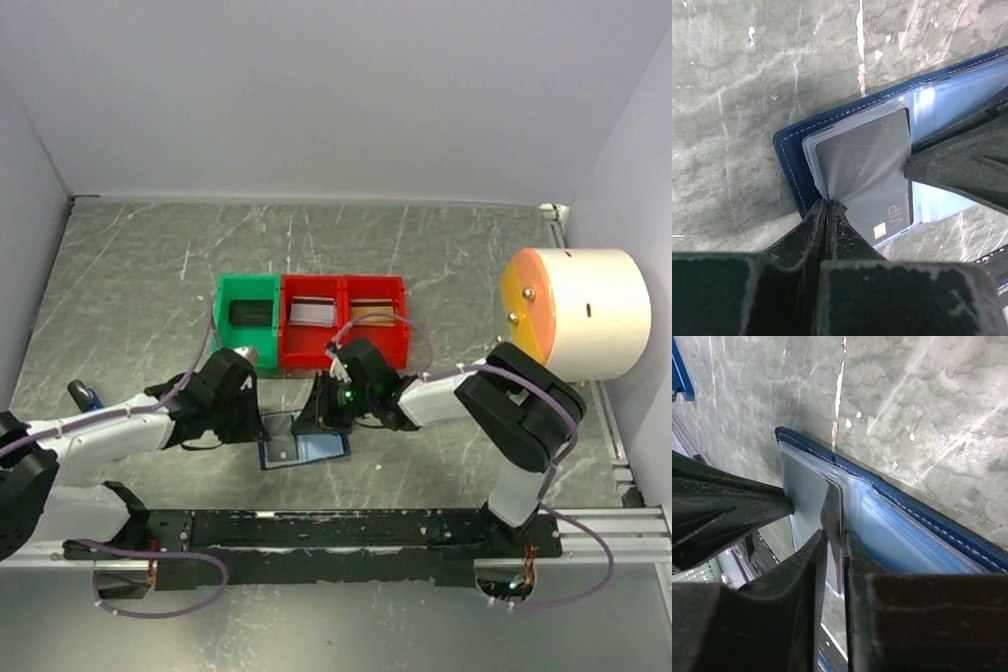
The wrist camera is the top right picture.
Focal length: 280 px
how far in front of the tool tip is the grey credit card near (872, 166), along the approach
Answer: Something like 16 millimeters.
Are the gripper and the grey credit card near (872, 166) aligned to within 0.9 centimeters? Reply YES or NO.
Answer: NO
